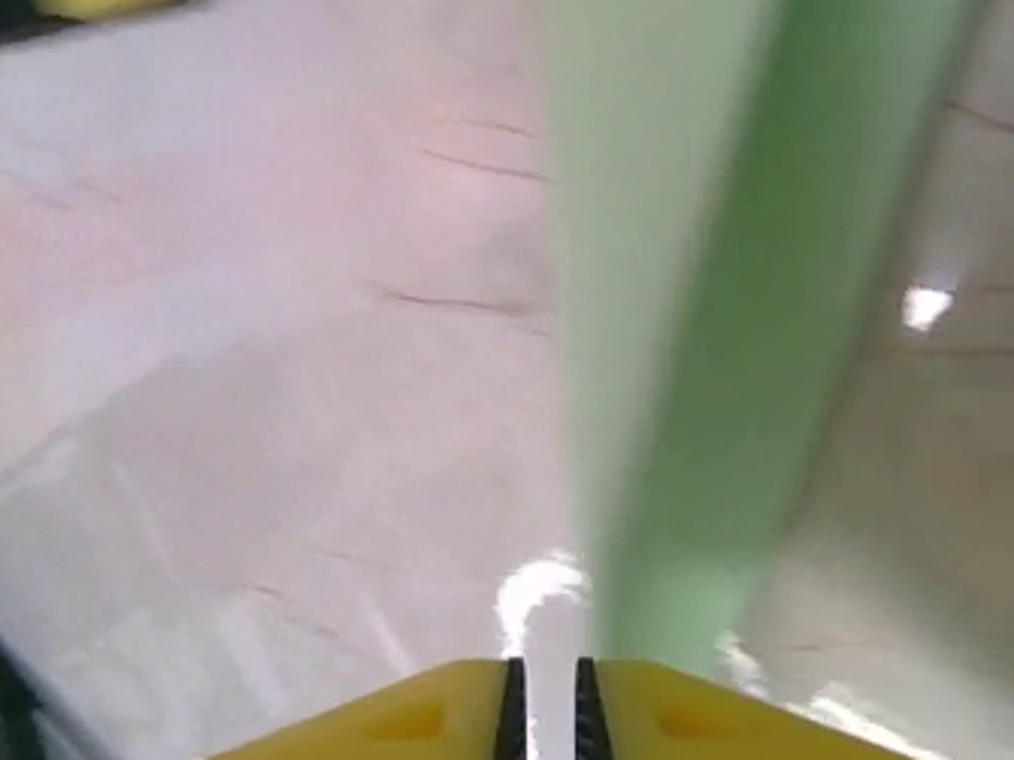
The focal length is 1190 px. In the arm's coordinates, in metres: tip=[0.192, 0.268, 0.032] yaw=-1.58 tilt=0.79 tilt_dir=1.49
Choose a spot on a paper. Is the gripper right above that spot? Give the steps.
Paper: at (758, 143)
Where the gripper would land: (751, 568)
Gap right in the image ≈ -0.001 m
Gap up in the image ≈ 0.041 m
Image right, in the arm's axes = (cos(yaw), sin(yaw)) = (cos(-1.58), sin(-1.58)) = (-0.009, -1.000)
Image up, in the arm's axes = (-sin(yaw), cos(yaw)) = (1.000, -0.009)
Move = gap right × image right + gap up × image up = -0.001 × (-0.009, -1.000) + 0.041 × (1.000, -0.009) = (0.041, 0.001) m
New position = tip + move = (0.192, 0.268) + (0.041, 0.001) = (0.233, 0.269) m
Length of the move = √(0.041² + 0.001²) = 0.041 m
Lined up (within 0.02 m)? 0.041 ≥ 0.02, so no
